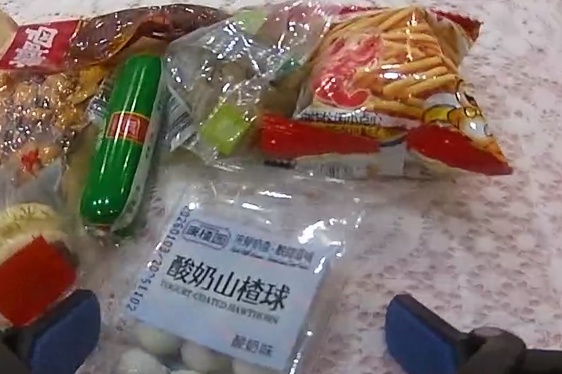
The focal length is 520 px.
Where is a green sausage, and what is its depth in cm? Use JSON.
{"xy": [112, 192], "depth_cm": 16.7}
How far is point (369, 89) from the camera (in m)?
0.153
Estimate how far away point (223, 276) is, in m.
0.155
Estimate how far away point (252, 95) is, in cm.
16.1
